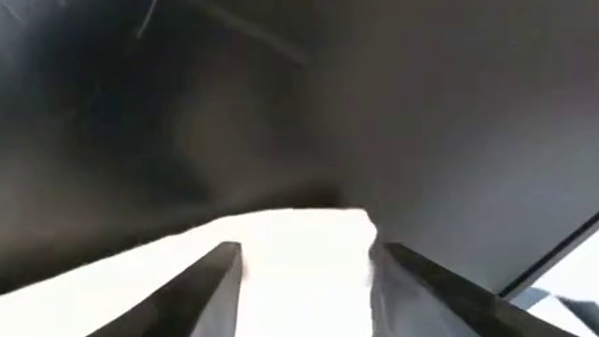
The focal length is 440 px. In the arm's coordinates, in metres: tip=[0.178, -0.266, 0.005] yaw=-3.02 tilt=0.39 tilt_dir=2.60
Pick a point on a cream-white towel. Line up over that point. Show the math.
Cream-white towel: pixel (298, 308)
Where the gripper would land: (314, 265)
Gap right in the image ~ -0.006 m
Gap up in the image ~ -0.009 m
Image right, in the arm's axes = (cos(yaw), sin(yaw)) = (cos(-3.02), sin(-3.02)) = (-0.993, -0.121)
Image up, in the arm's axes = (-sin(yaw), cos(yaw)) = (0.121, -0.993)
Move = gap right * image right + gap up * image up = -0.006 * (-0.993, -0.121) + (-0.009) * (0.121, -0.993) = (0.005, 0.010) m
Target = tip + move = (0.178, -0.266) + (0.005, 0.010) = (0.183, -0.256) m
Length of the move = sqrt(0.005**2 + 0.010**2) = 0.011 m
Lined up before moving (within 0.02 m)? 0.011 < 0.02, so yes
